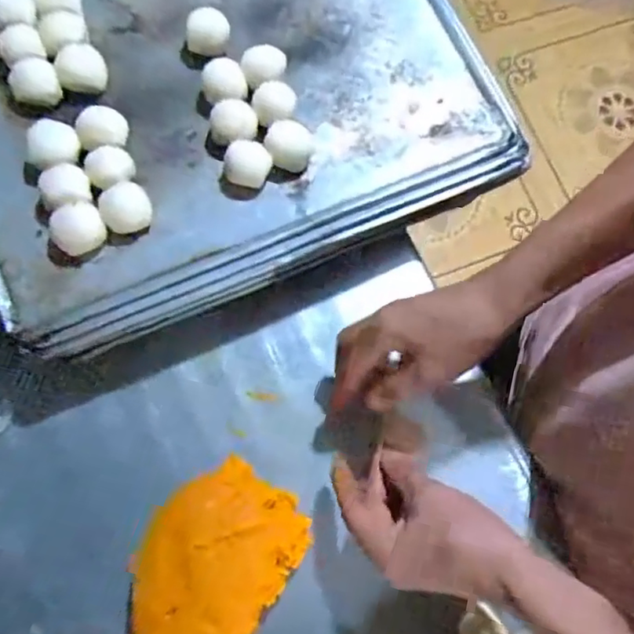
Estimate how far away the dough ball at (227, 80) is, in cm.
51.0
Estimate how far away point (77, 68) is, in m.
0.486
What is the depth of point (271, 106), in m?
0.497
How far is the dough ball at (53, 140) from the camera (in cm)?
48.4
